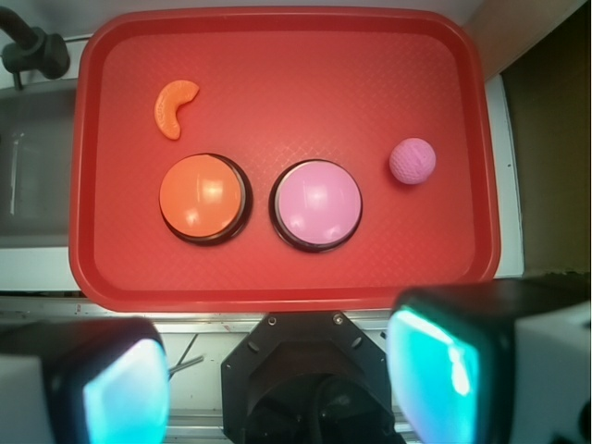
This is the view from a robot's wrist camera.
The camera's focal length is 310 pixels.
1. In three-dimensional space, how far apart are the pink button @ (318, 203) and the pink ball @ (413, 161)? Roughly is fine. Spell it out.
nine centimetres
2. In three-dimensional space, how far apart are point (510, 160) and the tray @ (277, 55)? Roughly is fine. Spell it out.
twenty-seven centimetres
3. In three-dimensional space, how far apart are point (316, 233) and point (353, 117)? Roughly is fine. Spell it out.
thirteen centimetres
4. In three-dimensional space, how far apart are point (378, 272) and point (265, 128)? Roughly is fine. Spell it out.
eighteen centimetres
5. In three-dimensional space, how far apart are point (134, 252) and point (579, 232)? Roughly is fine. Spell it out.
forty-one centimetres
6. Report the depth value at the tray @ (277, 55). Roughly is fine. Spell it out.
thirty-one centimetres
